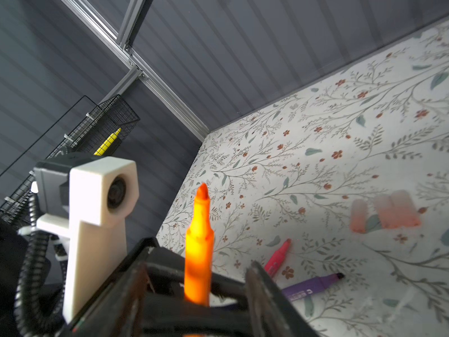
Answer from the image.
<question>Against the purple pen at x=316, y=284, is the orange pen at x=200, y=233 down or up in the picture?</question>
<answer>Up</answer>
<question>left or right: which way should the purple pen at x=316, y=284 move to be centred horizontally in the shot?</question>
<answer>Left</answer>
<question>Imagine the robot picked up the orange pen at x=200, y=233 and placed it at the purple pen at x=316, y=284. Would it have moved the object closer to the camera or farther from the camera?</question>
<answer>Farther</answer>
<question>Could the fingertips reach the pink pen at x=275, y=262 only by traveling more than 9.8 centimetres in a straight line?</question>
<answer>Yes</answer>
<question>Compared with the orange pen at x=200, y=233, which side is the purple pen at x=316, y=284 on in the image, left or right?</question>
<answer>Right</answer>
